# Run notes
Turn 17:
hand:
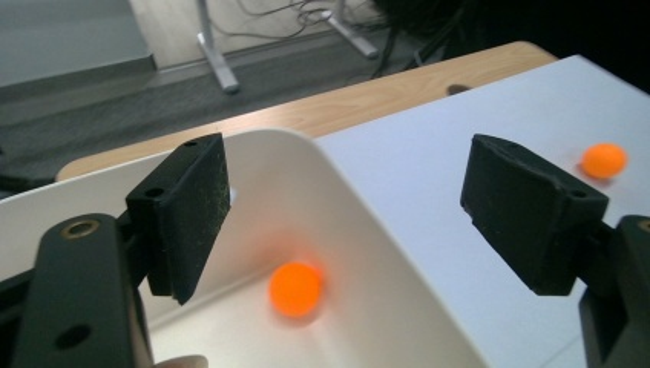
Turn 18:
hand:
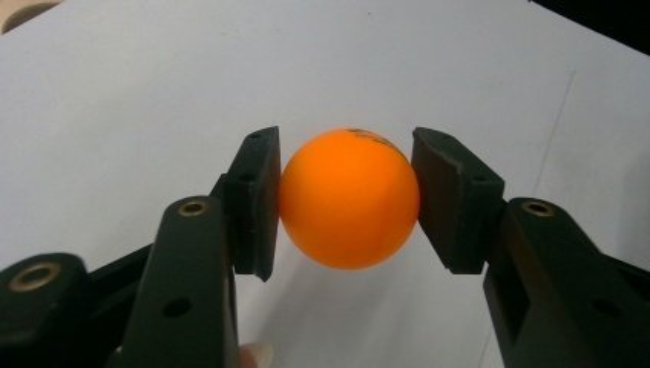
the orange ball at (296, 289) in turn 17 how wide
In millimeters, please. 40 mm
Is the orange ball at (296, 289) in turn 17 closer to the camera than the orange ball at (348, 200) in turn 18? no
